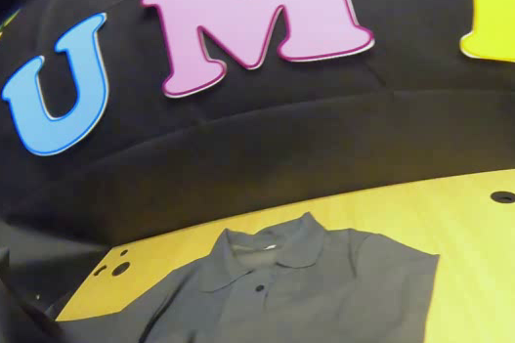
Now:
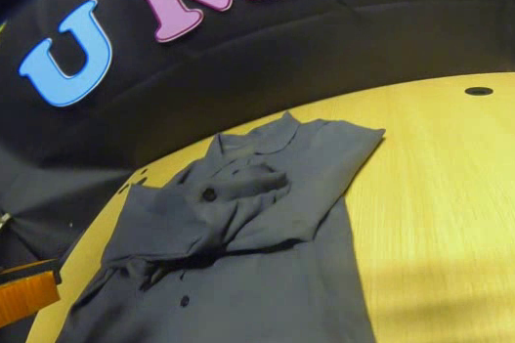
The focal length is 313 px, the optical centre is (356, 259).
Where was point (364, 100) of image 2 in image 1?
[388, 201]
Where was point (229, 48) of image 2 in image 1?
[246, 120]
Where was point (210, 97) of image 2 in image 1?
[213, 177]
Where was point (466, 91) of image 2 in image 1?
[492, 196]
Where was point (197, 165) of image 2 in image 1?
[202, 266]
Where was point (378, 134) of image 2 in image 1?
[433, 254]
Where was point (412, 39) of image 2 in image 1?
[442, 134]
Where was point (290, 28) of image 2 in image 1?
[320, 109]
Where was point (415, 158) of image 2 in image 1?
[480, 286]
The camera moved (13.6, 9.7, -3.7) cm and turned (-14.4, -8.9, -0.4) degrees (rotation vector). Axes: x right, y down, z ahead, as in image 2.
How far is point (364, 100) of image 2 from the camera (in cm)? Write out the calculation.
Same point in image 1: (388, 201)
Lens distortion: too large to triangulate
Estimated depth ≈ 57.1 cm
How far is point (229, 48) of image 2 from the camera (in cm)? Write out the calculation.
Same point in image 1: (246, 120)
Lens distortion: too large to triangulate
Estimated depth ≈ 45.6 cm
